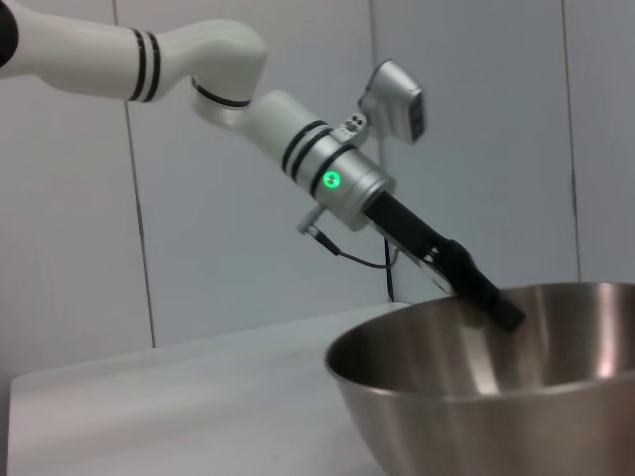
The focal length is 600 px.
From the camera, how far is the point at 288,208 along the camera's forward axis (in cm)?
96.5

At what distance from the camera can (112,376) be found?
2.457 ft

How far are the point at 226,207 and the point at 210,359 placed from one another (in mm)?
243

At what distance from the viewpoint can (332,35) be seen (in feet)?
3.205

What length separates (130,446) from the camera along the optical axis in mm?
521

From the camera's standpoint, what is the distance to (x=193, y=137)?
2.910 feet

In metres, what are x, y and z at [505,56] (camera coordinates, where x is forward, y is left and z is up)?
(0.749, -0.224, 0.227)

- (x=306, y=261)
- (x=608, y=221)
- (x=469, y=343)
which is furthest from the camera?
(x=306, y=261)

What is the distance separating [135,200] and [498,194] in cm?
50.2

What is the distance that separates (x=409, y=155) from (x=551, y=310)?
53.8 centimetres

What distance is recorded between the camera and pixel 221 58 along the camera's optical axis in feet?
1.628

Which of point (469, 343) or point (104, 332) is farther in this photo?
point (104, 332)

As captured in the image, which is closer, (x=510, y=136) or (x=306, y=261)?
(x=510, y=136)

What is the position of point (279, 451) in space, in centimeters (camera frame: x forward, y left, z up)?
(48.4, 3.6, -17.0)

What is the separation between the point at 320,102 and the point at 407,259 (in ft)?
0.976

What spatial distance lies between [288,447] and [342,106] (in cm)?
64.0

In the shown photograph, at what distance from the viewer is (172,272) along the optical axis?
2.907 feet

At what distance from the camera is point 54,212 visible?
2.656 ft

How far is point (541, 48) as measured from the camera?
2.295 ft

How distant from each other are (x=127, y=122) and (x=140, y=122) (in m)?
0.017

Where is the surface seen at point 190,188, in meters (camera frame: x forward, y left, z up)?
(0.890, 0.198, 0.075)

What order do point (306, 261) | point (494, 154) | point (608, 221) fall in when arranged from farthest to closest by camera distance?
point (306, 261), point (494, 154), point (608, 221)

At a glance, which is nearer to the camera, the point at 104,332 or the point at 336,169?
the point at 336,169
